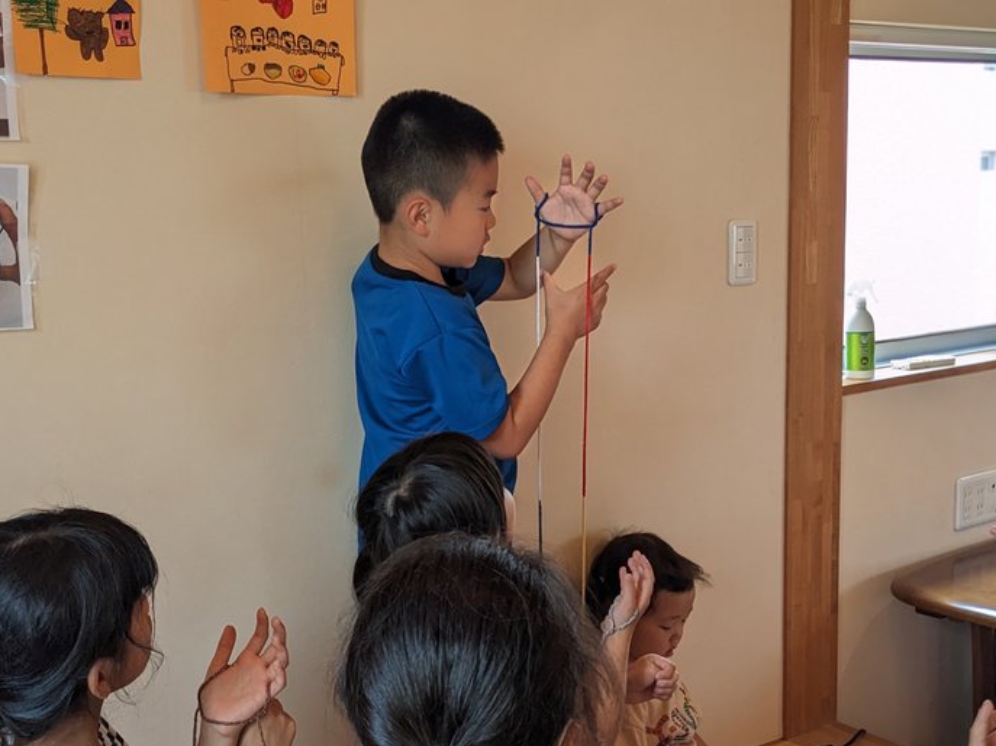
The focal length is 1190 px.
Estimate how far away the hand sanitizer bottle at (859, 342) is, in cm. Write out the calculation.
Opposite edges: (860, 296), (860, 378)
Actual size ≈ 15.4 cm
Apparent size = 378 − 296 = 82 px
Depth = focal length × actual size / apparent size = 1190 × 15.4 / 82 = 223.5 cm
